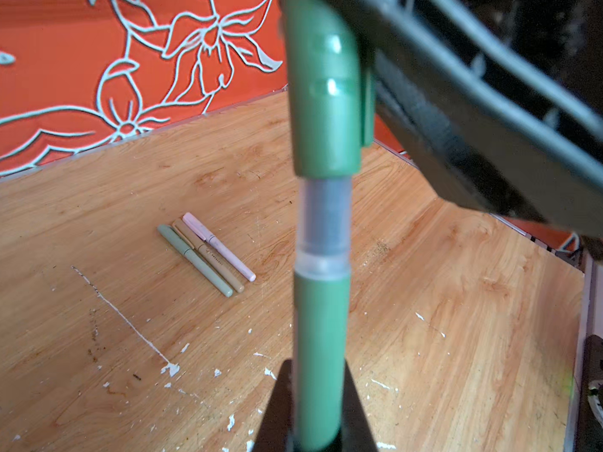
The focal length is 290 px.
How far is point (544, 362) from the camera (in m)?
0.366
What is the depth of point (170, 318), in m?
0.321
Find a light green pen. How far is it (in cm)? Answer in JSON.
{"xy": [328, 61], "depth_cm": 4.6}
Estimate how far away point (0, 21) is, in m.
0.346
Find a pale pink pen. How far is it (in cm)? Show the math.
Pixel: (189, 218)
Edge pixels: (184, 215), (253, 280)
Size in the image = √((253 - 184)² + (280 - 215)²) = 95 px
Actual size ≈ 13.5 cm
Distance from the camera = focal length · actual size / size in the image = 290 · 13.5 / 95 = 41.2 cm
